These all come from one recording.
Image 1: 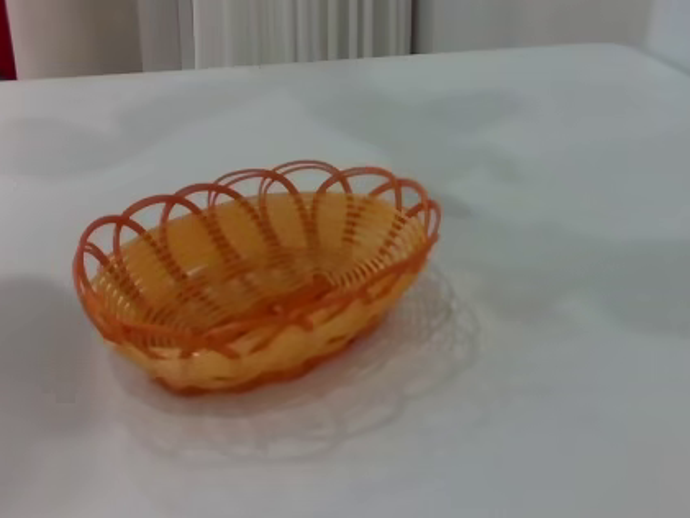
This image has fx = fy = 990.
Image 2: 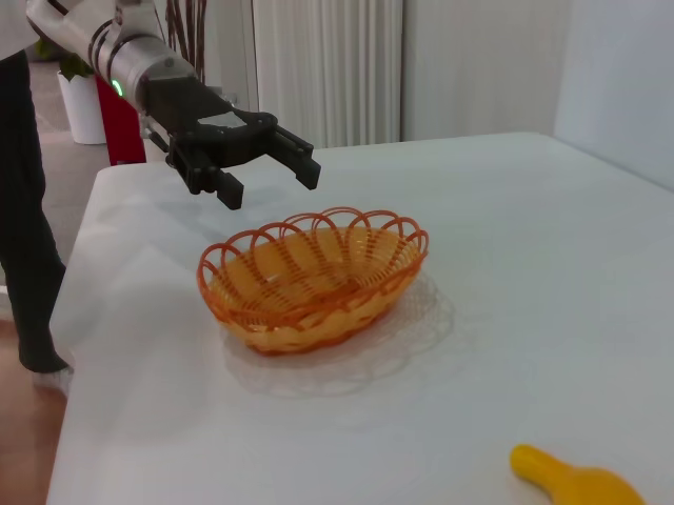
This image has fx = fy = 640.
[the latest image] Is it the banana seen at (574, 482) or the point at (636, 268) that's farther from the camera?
The point at (636, 268)
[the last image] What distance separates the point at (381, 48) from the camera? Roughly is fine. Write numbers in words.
One hundred seventy-two centimetres
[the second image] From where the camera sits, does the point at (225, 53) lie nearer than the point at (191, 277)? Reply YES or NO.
NO
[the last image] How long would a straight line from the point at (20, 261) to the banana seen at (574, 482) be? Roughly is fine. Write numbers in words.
One hundred thirty-five centimetres
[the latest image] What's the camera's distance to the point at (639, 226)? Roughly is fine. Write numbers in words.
Fifty-nine centimetres
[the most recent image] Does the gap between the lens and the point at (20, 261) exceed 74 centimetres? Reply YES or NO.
YES
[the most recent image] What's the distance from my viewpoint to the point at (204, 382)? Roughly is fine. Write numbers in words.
Thirty-eight centimetres
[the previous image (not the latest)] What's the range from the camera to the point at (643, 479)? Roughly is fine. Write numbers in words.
Thirty-six centimetres
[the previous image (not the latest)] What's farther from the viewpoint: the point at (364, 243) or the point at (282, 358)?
The point at (364, 243)
